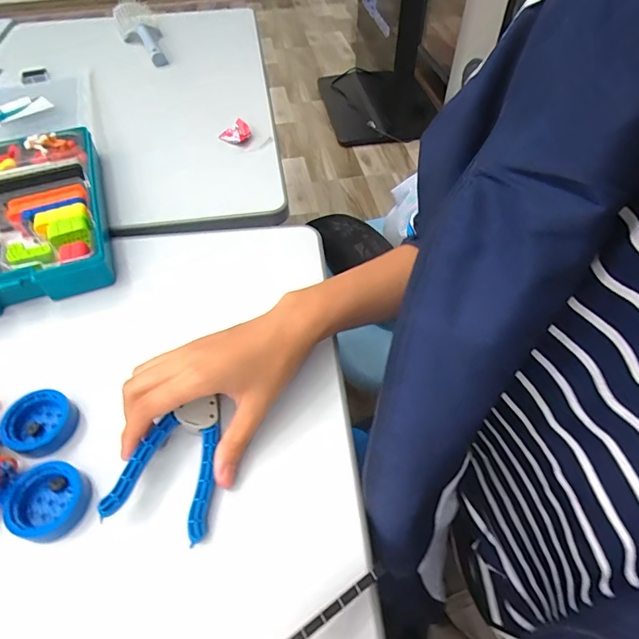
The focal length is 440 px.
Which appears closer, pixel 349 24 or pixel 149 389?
pixel 149 389

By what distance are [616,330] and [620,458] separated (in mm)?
57

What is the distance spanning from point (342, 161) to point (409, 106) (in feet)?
1.103

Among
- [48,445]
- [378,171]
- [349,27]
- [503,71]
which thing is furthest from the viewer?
[349,27]

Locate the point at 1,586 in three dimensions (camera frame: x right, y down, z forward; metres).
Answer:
(-0.204, 0.171, 0.281)

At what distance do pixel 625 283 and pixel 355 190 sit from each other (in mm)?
1425

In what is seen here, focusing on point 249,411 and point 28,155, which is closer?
point 249,411

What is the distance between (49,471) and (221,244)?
10.45 inches

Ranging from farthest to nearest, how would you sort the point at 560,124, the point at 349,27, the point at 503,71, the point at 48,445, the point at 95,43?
the point at 349,27 > the point at 95,43 > the point at 48,445 > the point at 503,71 > the point at 560,124

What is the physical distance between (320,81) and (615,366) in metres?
2.113

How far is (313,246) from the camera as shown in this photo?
48.3 centimetres

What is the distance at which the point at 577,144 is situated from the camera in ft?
0.545

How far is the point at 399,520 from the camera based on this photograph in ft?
0.846

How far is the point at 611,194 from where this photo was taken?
0.160m

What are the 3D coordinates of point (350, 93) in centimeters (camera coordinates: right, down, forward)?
(13.1, -96.0, 182.3)

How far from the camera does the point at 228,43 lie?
3.220ft

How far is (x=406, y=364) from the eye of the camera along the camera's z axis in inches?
7.98

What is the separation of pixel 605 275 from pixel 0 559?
1.271ft

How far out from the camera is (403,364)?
0.669ft

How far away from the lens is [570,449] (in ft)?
0.725

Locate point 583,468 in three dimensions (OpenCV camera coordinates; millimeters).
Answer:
(128, 72, 215)

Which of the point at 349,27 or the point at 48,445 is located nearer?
the point at 48,445

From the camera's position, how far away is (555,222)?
16.8cm
